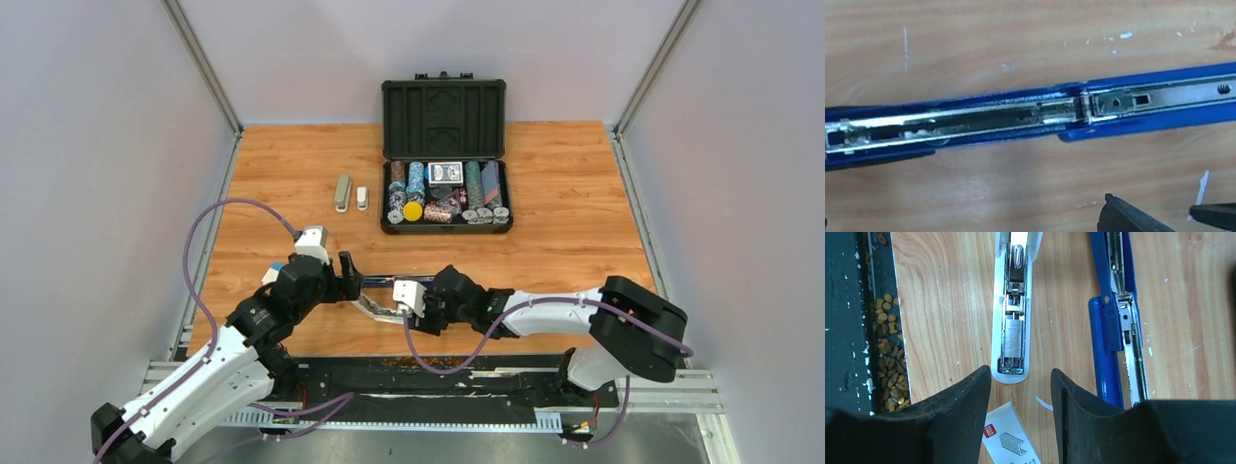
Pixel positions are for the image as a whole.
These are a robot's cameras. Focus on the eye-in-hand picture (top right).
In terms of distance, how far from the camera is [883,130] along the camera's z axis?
0.709 feet

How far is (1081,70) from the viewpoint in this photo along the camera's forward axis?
0.967ft

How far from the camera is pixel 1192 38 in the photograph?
331 millimetres

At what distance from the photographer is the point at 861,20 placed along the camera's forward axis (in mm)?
245

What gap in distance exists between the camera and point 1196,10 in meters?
0.335

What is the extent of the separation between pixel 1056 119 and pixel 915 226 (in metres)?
0.088

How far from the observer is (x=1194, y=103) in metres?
0.292

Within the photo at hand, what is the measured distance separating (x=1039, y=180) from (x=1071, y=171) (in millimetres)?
21

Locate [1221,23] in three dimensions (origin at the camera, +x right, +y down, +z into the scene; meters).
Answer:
(0.118, -0.057, 0.342)

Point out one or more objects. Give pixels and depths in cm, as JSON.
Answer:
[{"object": "long bright-blue stapler", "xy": [1045, 111], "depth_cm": 25.6}]

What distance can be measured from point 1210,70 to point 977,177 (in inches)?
6.04

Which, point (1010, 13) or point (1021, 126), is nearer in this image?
point (1021, 126)

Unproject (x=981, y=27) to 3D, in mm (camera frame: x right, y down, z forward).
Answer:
(-27, -46, 271)

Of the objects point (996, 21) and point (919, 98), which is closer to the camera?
point (919, 98)

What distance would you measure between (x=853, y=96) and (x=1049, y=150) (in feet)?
0.353

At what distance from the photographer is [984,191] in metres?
0.262

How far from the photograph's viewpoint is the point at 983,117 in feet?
0.786

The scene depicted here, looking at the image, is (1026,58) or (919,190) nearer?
(919,190)
